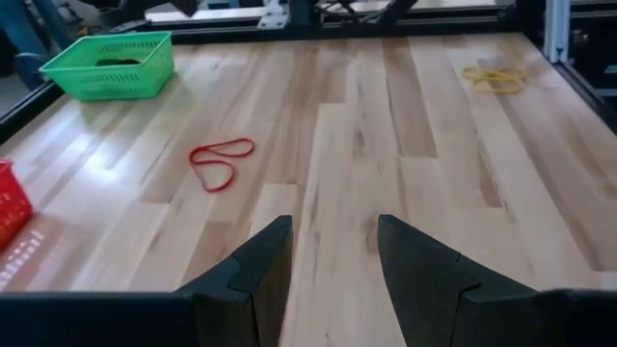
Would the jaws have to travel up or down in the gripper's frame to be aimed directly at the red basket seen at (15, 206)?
Down.
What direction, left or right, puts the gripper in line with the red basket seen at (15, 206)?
Left.
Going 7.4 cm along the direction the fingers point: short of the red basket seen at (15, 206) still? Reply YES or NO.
YES.
